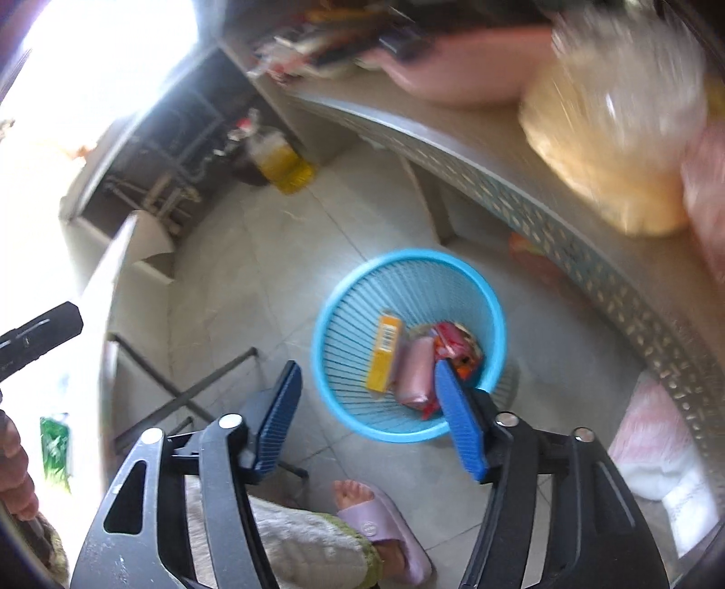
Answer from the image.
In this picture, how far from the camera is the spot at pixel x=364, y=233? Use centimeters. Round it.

76

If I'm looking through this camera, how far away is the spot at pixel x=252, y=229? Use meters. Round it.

1.03

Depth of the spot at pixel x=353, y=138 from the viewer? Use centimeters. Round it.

98

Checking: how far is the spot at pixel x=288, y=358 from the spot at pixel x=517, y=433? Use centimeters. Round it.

68

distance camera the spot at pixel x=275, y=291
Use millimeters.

815

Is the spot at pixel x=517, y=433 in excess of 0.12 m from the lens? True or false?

False.

